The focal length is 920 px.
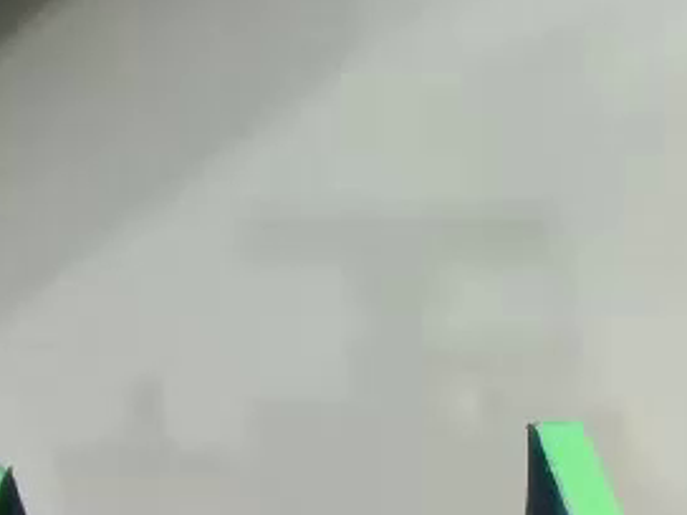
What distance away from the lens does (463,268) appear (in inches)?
9.68

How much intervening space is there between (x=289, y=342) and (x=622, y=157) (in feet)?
0.341

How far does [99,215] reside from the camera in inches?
9.96

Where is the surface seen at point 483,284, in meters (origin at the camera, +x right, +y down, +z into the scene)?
(0.038, 0.007, 0.245)

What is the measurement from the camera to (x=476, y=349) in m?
0.245

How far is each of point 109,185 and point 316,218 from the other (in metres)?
0.060

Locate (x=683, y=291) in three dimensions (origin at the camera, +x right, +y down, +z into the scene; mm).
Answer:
(93, 10, 241)

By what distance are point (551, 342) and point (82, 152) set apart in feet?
0.464

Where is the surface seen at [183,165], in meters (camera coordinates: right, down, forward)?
(-0.044, -0.026, 0.252)

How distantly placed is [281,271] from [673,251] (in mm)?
108

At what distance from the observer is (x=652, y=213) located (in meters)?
0.243

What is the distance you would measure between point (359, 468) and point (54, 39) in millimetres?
151

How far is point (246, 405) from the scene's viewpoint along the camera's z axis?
24.8 cm

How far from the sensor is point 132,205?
253 millimetres

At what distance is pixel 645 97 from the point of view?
0.244 meters

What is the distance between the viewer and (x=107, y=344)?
0.251 meters

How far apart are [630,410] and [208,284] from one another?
0.396 ft

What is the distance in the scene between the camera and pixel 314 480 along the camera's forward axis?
246 millimetres
